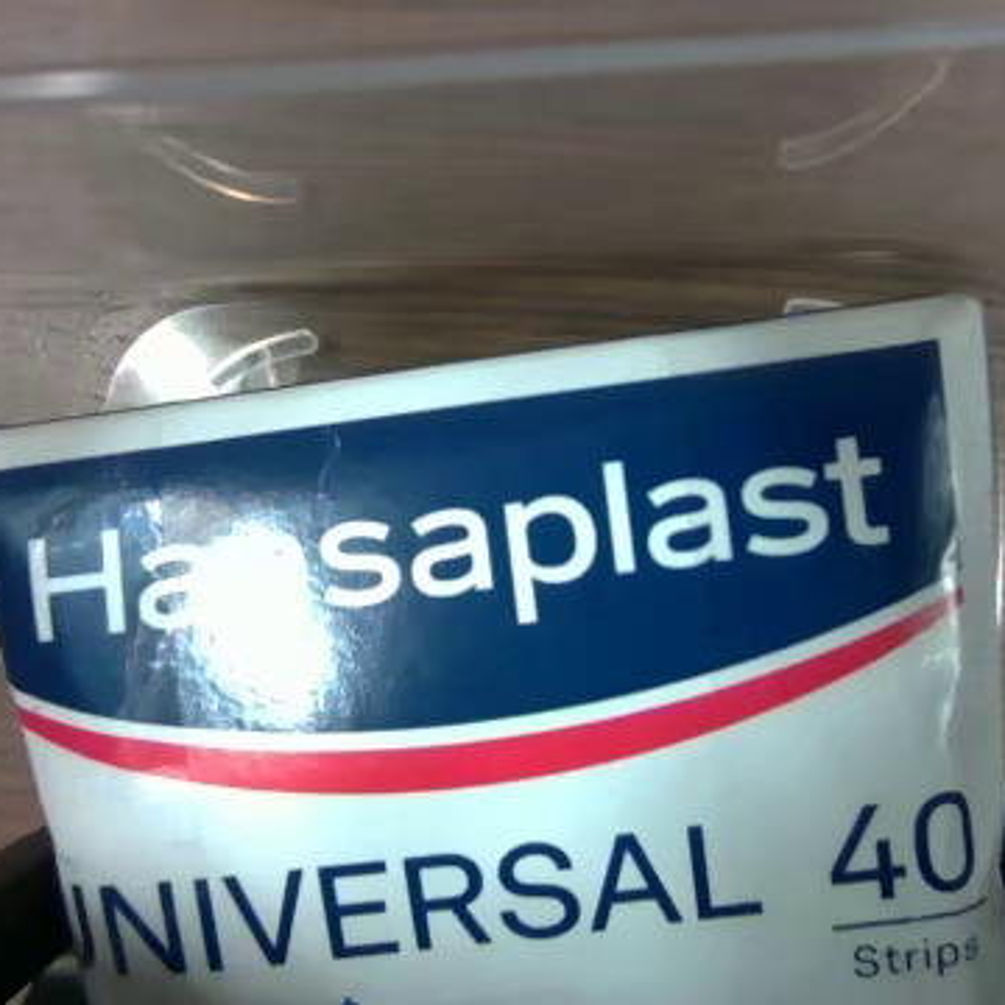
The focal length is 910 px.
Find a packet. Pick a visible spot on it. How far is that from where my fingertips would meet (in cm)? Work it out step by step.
Where the fingertips would meet: at (598, 832), depth ≈ 9.5 cm
Packet: at (501, 640), depth ≈ 6.4 cm
Forward = object depth − fingertip depth = 6.4 − 9.5 = -3.1 cm
Right of the fingertips ≈ -0.7 cm
Down from the fingertips ≈ -2.5 cm
Total distance = √(forward² + right² + down²) = √((-3.1)² + (-0.7)² + (-2.5)²) = 4.0 cm
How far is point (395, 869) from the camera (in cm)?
6.5
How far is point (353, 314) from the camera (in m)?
0.108
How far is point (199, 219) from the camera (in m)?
0.106
